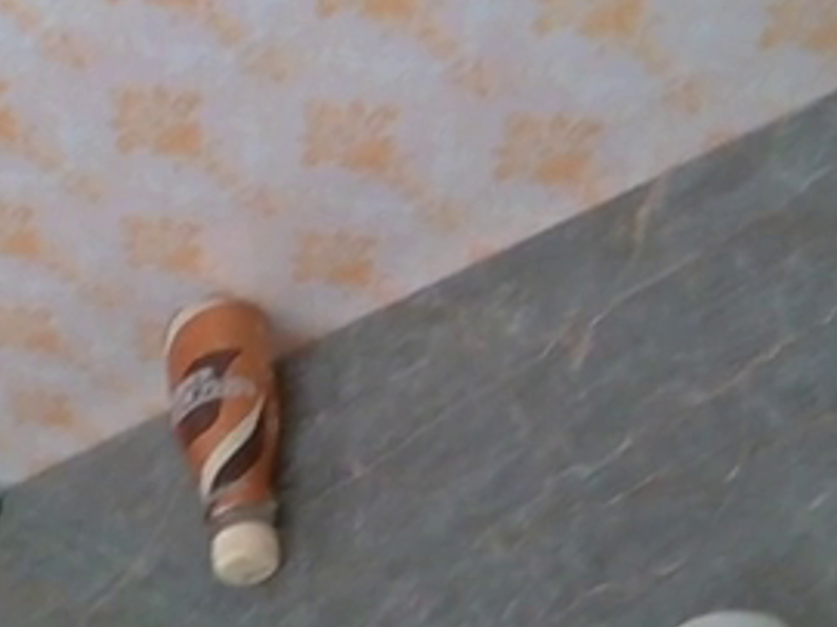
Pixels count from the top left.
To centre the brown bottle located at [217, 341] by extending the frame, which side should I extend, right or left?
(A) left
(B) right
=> A
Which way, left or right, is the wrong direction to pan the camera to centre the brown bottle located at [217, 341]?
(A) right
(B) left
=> A
